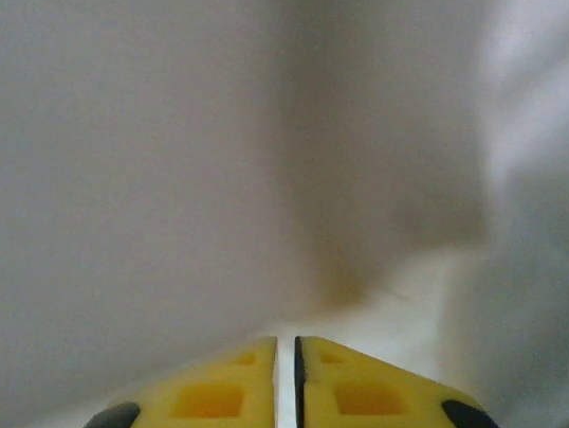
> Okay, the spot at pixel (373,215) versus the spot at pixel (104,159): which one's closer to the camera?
The spot at pixel (373,215)
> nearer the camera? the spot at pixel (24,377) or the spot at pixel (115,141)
The spot at pixel (115,141)
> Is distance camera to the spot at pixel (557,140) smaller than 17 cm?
Yes
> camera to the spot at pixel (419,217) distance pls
Roughly 10.3 cm
